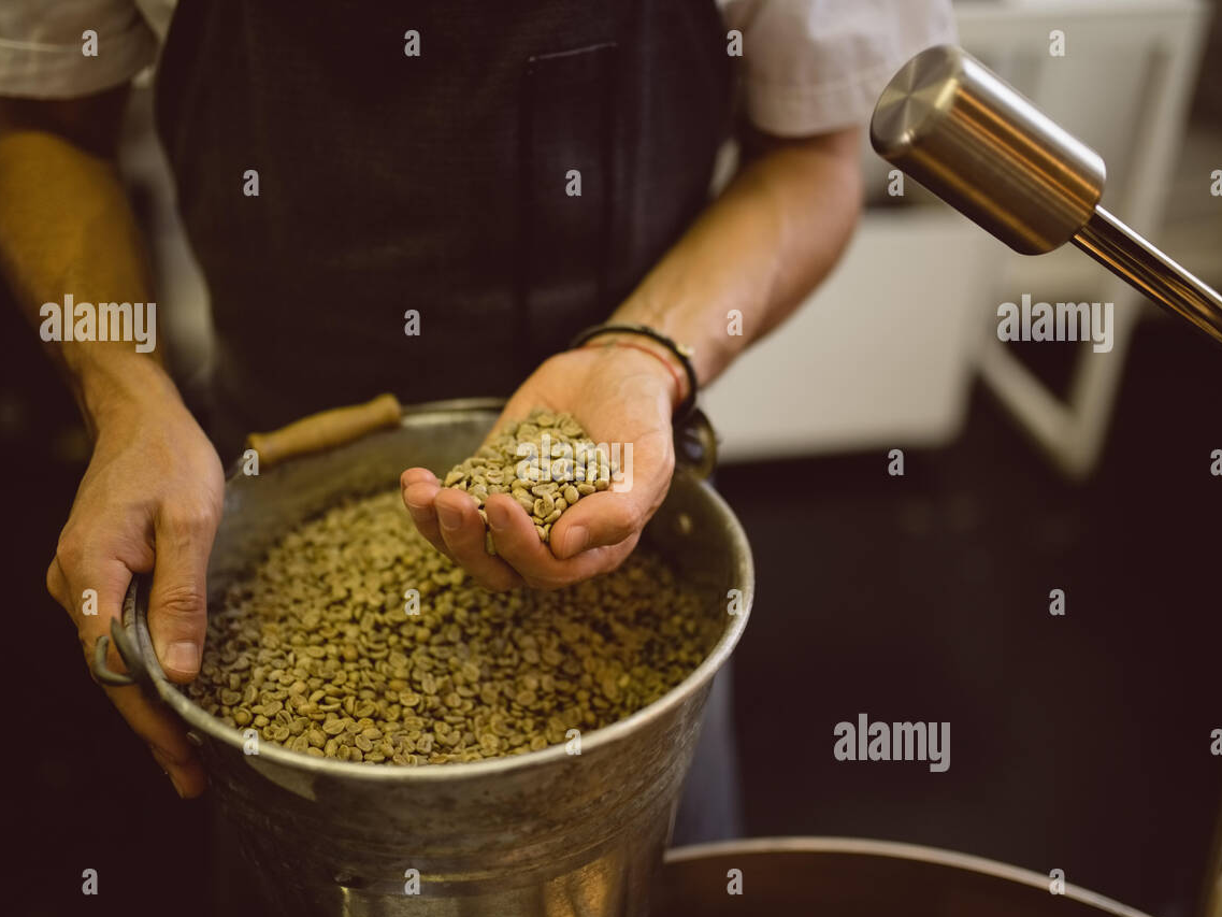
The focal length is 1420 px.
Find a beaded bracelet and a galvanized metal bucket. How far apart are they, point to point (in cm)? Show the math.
Beaded bracelet: pixel (660, 342), depth ≈ 76.4 cm
Galvanized metal bucket: pixel (457, 808), depth ≈ 57.1 cm
Difference across the image ≈ 23.1 cm
Depth difference = 76.4 − 57.1 = 19.3 cm
Total distance = √(difference across the image² + depth difference²) = √(23.1² + 19.3²) = 30.1 cm
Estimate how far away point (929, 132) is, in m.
0.504
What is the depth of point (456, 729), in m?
0.689
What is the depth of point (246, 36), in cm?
75.1
